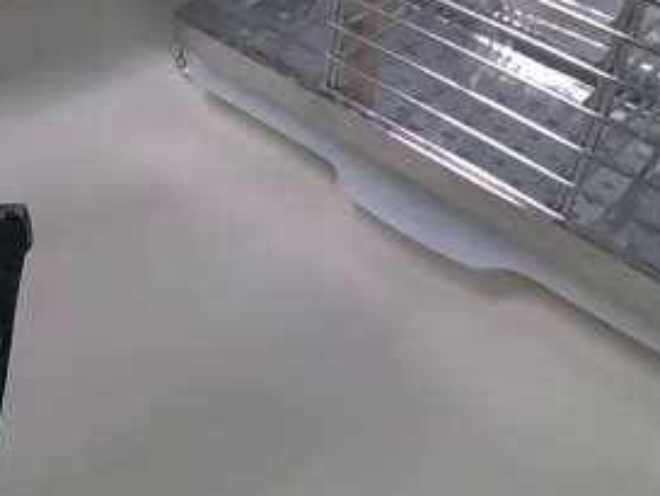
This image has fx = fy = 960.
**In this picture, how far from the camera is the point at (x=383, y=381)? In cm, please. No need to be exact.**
24cm.

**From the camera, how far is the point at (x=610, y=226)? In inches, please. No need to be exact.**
The camera is 9in from the point at (x=610, y=226).

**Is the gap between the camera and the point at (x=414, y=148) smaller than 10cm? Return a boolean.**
false

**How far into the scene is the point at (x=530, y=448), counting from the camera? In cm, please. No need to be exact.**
The depth is 23cm.

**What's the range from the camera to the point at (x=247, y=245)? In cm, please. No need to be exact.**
Estimated at 28cm.

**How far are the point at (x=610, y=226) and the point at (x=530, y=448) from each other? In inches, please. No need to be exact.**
Close to 2in.

